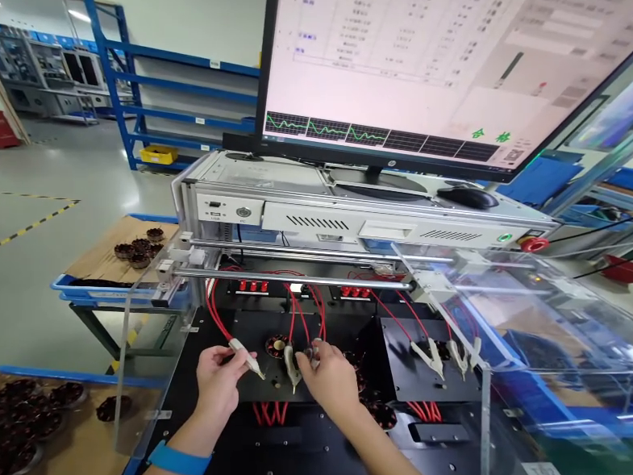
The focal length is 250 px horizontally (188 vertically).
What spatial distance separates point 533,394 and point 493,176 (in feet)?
1.882

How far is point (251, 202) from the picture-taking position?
40.3 centimetres

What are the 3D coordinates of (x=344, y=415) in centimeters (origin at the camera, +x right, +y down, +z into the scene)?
(3.4, 28.4, 28.3)

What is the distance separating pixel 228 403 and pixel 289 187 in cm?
43.1

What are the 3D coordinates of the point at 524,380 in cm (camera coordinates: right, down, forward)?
(41.6, 38.3, 52.7)

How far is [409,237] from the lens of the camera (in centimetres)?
47.9

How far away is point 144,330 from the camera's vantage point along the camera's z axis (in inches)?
45.88

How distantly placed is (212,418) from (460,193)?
61.7cm

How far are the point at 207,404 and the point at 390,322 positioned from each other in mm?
397

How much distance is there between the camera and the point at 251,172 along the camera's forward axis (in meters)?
0.475

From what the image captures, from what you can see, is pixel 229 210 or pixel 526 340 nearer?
pixel 229 210

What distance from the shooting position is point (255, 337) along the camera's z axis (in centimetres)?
44.1

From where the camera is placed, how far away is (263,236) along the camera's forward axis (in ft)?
3.290

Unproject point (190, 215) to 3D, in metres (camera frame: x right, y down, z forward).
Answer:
(-0.209, -0.048, 0.405)

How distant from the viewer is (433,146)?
49.6 cm

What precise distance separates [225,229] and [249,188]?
396 millimetres

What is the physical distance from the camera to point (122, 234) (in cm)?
88.4

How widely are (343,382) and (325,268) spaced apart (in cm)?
58.1

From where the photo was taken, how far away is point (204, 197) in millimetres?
387

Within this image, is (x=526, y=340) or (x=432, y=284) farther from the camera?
(x=526, y=340)
